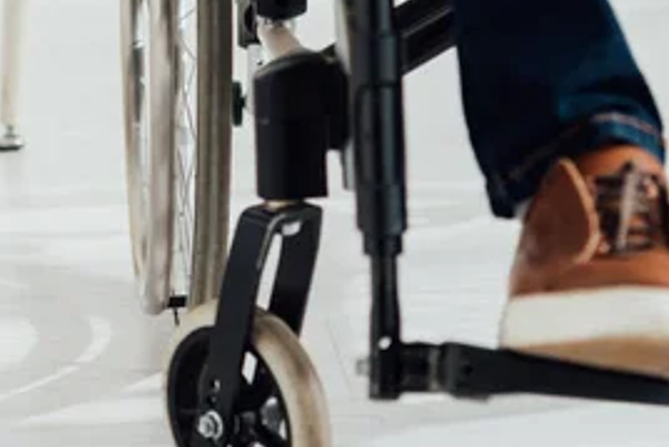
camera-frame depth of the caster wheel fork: 2.35 metres
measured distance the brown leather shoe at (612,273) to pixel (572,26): 0.15 metres
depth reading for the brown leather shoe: 2.00 metres
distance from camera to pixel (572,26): 2.02 metres
